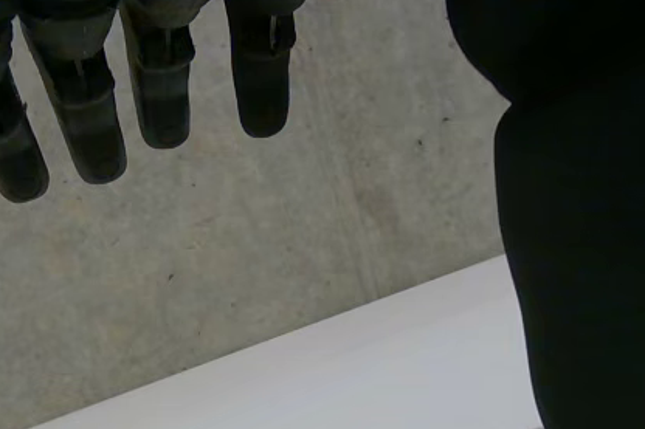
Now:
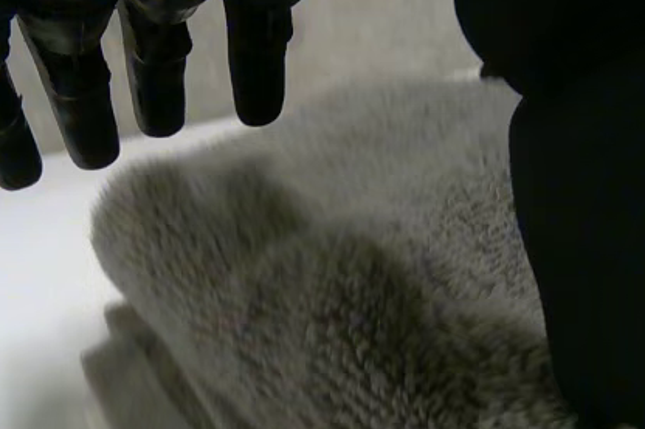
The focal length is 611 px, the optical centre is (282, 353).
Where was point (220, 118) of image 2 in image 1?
[462, 268]
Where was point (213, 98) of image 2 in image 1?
[454, 252]
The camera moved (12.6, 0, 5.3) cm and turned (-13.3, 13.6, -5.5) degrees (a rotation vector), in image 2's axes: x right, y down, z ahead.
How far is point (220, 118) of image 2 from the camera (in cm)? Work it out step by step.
Same point in image 1: (462, 268)
Lens distortion: small
With the camera's turn undone = (462, 268) rotated by (13.3, -13.6, 5.5) degrees = (332, 134)
Disparity in x = 332 - 220 = 112 px
Pixels from centre = 332 - 282 = 50 px
Depth = (focal length * move right - pixels from centre * move ahead) / disparity = (611 * 12.6 - 50 * 5.3) / 112 = (7698.6 - 265) / 112 = 7433.6 / 112 = 66.4 cm
